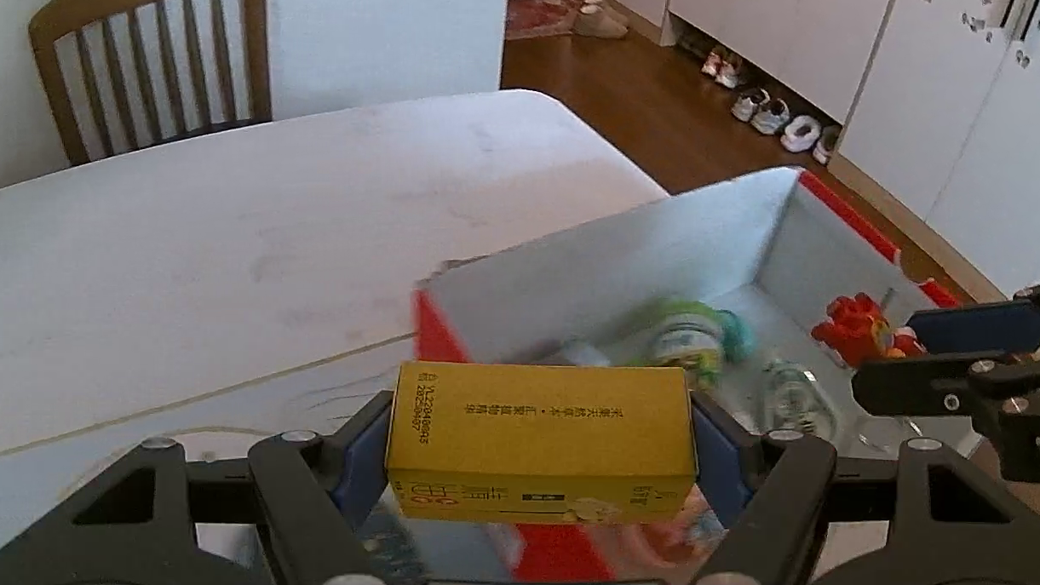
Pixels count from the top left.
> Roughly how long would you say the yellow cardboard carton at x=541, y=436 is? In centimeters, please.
6.5 cm
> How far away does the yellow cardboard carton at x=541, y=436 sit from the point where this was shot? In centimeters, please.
13.0 cm
